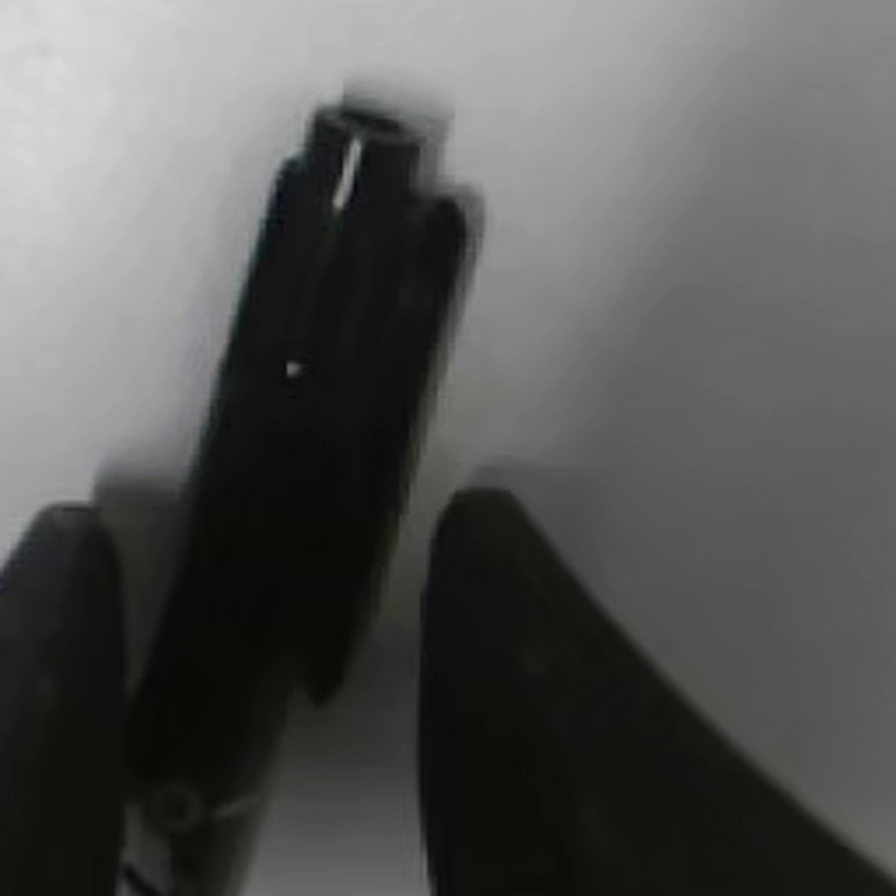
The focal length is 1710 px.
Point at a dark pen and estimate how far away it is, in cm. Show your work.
Location: (306, 456)
Edge pixels: (159, 628), (342, 676)
Size in pixels = √((342 - 159)² + (676 - 628)²) = 189 px
True size ≈ 1.2 cm
Distance from the camera = focal length × true size / size in pixels = 1710 × 1.2 / 189 = 10.9 cm
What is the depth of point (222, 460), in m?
0.106
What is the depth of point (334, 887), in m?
0.118
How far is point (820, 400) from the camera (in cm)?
10.3
